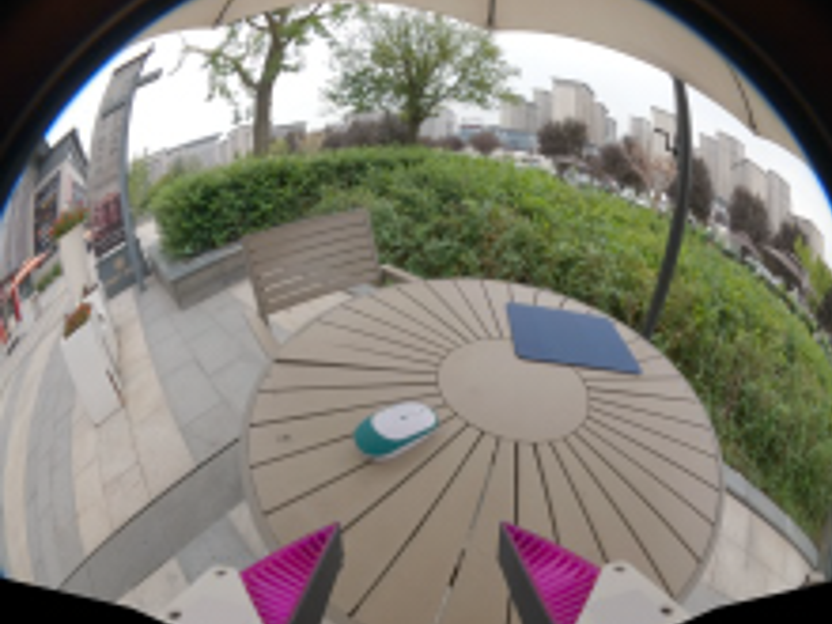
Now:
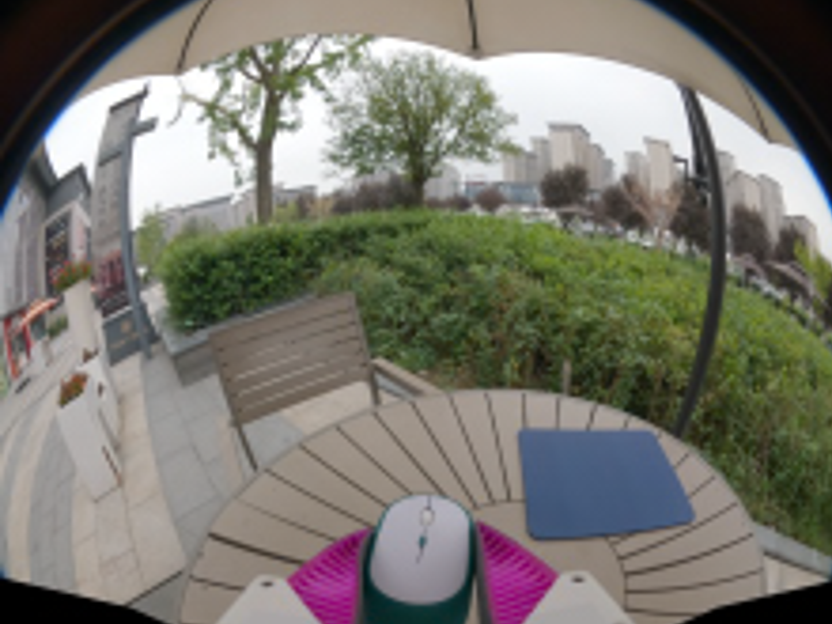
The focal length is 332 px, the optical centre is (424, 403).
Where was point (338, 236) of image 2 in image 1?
[335, 168]
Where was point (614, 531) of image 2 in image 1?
[578, 363]
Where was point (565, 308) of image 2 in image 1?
[549, 242]
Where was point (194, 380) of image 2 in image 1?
[191, 304]
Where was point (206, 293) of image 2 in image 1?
[206, 221]
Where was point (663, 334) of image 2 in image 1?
[636, 272]
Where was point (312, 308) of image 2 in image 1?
[332, 219]
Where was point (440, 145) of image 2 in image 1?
[440, 89]
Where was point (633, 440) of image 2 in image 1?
[593, 320]
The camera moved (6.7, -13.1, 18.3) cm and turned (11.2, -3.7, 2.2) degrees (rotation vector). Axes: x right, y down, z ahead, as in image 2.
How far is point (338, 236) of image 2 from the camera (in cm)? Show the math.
Same point in image 1: (335, 168)
Lens distortion: too large to triangulate
Depth ≈ 314.9 cm
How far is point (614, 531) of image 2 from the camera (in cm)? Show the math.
Same point in image 1: (578, 363)
Lens distortion: too large to triangulate
Depth ≈ 32.4 cm
